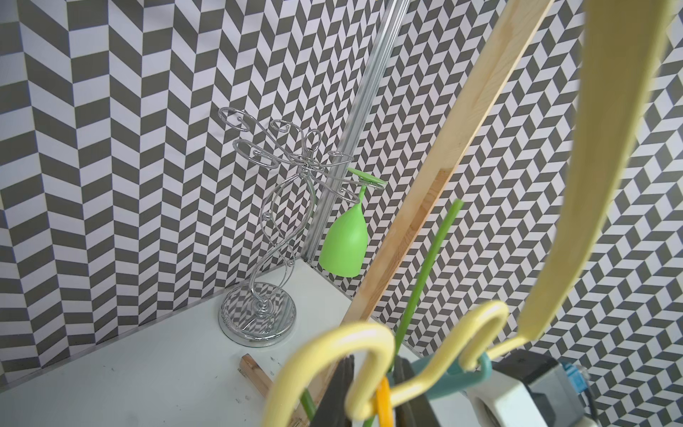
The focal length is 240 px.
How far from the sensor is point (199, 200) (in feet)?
1.19

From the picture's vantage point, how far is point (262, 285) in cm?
52.0

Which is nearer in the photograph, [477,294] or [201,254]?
[201,254]

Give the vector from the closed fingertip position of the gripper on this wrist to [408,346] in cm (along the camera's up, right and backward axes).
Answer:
(-23.4, 12.2, -52.1)

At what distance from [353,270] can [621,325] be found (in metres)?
0.53

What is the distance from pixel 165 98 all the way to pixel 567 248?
0.37 m

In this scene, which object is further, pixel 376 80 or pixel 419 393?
pixel 376 80

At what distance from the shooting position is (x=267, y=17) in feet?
1.01

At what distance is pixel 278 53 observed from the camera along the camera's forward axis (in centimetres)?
34.5

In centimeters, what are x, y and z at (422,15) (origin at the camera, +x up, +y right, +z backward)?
(40.5, 12.5, -48.5)

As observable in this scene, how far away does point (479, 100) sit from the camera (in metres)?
0.18

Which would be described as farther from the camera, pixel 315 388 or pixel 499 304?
pixel 315 388

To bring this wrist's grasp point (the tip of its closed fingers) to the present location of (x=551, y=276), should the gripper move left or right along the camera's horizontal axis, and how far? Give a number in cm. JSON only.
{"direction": "right", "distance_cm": 7.4}

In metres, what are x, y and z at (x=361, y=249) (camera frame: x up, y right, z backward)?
(-0.035, 0.003, -0.422)

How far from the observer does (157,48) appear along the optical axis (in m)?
0.24

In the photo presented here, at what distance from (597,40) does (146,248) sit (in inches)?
18.01

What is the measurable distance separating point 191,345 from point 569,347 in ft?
2.38

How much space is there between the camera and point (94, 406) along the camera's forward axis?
294 millimetres

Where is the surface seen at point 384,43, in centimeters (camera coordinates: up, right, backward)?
(36.6, 5.1, -50.2)

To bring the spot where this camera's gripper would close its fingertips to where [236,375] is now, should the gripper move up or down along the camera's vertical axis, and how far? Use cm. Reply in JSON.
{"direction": "down", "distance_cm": 17.2}

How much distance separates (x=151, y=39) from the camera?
23.5 centimetres

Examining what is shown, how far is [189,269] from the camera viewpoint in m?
0.41

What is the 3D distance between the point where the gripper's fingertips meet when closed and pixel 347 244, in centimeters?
31.2

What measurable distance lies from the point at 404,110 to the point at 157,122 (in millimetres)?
447

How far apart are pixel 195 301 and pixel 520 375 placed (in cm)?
52.8

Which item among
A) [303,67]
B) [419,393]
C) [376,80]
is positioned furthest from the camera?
[376,80]

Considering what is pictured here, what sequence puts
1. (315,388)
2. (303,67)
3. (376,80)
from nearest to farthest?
(315,388) < (303,67) < (376,80)
